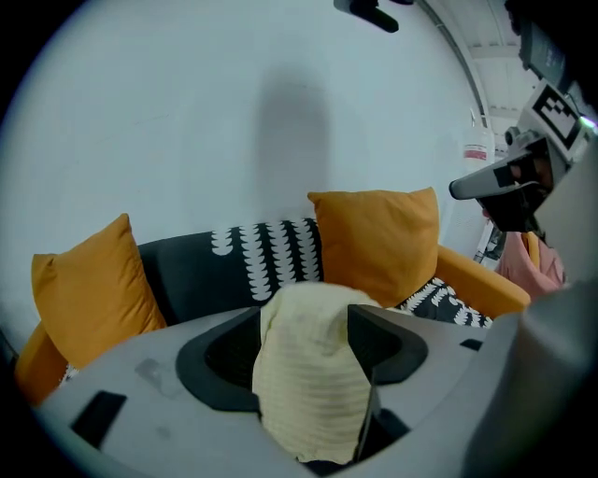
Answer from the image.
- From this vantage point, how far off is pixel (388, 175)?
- Around 42.9 cm.
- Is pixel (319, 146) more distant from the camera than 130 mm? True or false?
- True.
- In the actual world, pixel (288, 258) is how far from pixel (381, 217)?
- Around 22.1 cm.
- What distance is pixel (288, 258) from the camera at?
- Around 30.9 cm.
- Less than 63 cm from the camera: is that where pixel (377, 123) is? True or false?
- True.
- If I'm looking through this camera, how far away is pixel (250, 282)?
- Around 28.3 cm.
